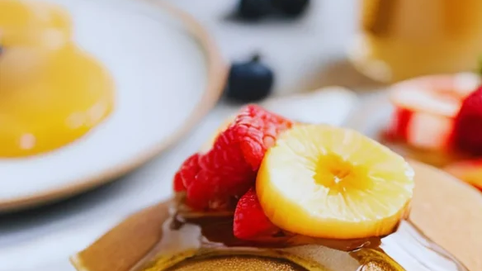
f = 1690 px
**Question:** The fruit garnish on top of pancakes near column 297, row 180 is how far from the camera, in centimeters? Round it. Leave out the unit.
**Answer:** 39

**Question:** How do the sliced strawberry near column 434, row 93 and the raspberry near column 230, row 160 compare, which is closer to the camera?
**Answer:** raspberry

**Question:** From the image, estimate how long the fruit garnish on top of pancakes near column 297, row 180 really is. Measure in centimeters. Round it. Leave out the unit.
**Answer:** 5

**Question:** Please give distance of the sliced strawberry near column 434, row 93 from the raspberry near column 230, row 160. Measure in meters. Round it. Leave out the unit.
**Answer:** 0.17

